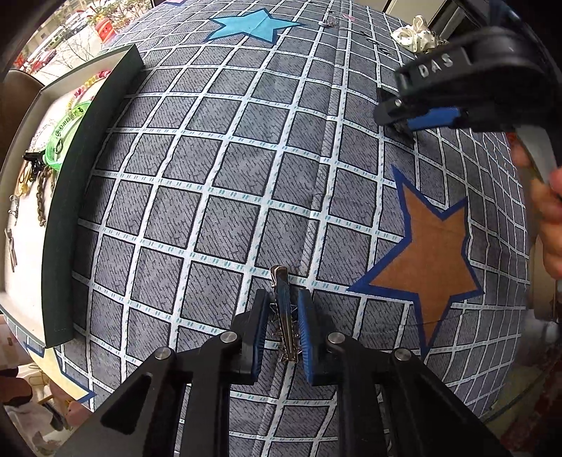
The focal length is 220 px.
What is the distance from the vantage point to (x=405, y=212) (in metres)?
0.15

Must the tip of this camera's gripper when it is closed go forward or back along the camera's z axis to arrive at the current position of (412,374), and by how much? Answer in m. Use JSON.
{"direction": "back", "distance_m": 0.075}

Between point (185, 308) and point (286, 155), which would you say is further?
point (286, 155)

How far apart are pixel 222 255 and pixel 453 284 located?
7.59 inches

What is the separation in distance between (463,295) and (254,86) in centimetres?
26.8

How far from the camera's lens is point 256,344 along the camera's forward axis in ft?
0.26

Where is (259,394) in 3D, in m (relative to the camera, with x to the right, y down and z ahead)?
(-0.016, 0.103, 0.118)

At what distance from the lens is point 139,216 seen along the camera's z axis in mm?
125

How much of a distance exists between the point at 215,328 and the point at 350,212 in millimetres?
117

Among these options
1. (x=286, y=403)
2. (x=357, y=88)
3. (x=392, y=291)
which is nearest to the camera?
(x=286, y=403)

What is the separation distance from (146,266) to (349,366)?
0.13m

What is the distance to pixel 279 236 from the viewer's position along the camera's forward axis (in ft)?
0.44

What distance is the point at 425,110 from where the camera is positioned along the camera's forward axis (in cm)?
10.7

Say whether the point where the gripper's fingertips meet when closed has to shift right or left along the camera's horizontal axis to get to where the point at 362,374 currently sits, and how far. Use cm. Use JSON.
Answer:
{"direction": "right", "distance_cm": 2.6}

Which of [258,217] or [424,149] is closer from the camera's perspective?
[258,217]

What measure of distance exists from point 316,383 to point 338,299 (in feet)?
0.24

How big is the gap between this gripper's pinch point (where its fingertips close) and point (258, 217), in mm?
52

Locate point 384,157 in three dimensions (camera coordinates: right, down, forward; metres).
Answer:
(0.082, -0.068, 0.155)

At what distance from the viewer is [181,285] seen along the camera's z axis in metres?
0.12

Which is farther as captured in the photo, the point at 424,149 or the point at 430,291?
the point at 424,149

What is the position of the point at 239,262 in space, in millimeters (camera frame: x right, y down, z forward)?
(-27, 13, 130)

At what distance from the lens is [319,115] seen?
0.15 metres

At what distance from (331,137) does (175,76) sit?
0.16 metres

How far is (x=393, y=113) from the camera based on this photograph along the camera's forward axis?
0.420ft

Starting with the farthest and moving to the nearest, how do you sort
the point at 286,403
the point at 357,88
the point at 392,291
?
1. the point at 357,88
2. the point at 392,291
3. the point at 286,403

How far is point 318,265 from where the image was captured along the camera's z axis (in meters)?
0.13

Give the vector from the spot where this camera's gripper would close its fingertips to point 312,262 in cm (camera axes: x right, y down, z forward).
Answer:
(1.8, -2.1, 0.4)
